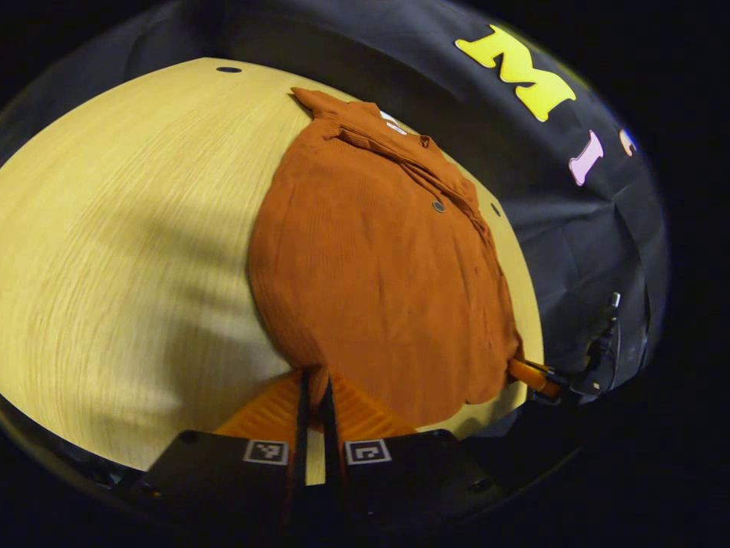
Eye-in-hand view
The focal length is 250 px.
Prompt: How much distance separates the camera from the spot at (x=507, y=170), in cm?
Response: Around 58.9 centimetres

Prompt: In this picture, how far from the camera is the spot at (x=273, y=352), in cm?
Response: Around 12.6 centimetres

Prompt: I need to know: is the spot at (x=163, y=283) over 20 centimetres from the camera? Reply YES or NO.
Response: NO

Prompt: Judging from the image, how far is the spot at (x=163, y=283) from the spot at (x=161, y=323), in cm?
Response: Around 2.5 centimetres

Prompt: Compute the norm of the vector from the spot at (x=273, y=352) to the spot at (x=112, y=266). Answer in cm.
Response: Around 11.4 centimetres

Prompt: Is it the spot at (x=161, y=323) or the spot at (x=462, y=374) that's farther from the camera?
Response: The spot at (x=462, y=374)

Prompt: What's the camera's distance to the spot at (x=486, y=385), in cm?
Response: Around 24.5 centimetres

